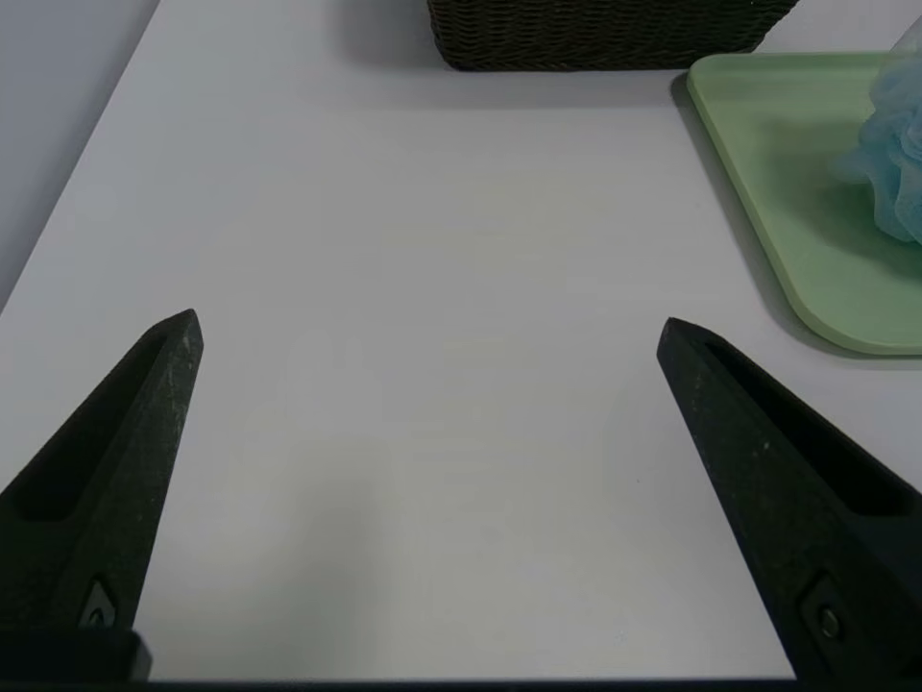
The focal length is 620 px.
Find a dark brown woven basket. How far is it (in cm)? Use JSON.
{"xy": [499, 35], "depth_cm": 43.5}
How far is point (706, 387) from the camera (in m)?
0.105
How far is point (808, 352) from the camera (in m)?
0.308
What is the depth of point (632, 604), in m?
0.241
